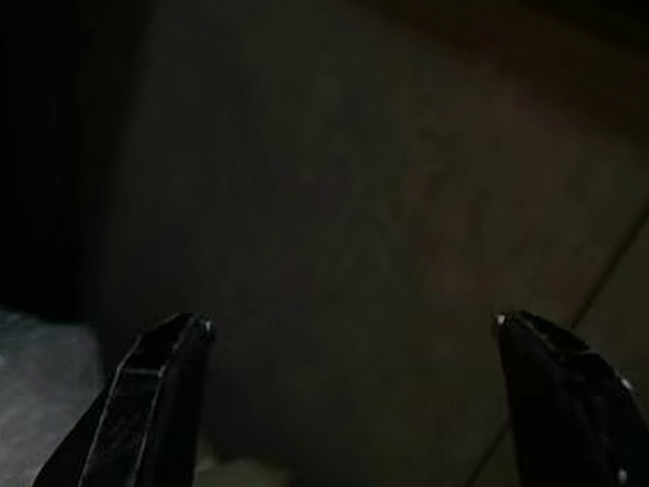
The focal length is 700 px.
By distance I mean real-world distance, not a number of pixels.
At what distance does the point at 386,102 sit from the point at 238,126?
13.4 cm

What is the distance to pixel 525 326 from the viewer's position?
0.359 ft

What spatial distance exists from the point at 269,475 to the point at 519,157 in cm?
31.8

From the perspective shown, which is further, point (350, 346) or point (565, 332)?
point (350, 346)

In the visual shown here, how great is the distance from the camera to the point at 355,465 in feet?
1.804

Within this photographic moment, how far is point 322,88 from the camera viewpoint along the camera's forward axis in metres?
0.455

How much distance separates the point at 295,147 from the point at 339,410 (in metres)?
0.207

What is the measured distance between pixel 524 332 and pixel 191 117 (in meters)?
0.472

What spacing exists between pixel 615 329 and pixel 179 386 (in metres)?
0.340

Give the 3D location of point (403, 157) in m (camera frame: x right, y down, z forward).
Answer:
(0.049, -0.054, 0.431)

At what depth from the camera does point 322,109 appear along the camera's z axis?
46.0 cm

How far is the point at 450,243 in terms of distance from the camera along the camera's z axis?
1.407ft

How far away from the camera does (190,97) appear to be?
0.539 meters

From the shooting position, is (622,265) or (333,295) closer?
(622,265)

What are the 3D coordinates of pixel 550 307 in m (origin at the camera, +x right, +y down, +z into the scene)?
(0.128, 0.036, 0.399)

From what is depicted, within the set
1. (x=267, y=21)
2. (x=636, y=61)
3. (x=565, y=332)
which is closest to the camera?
(x=565, y=332)

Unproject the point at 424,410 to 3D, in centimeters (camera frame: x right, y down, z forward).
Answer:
(6.9, 11.5, 48.5)

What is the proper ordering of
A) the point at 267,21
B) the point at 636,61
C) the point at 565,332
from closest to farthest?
the point at 565,332 → the point at 636,61 → the point at 267,21

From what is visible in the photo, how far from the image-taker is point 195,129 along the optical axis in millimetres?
548

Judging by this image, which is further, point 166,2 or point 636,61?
point 166,2

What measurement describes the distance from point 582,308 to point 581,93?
11.7 centimetres

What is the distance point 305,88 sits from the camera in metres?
0.463

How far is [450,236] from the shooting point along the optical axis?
1.403ft
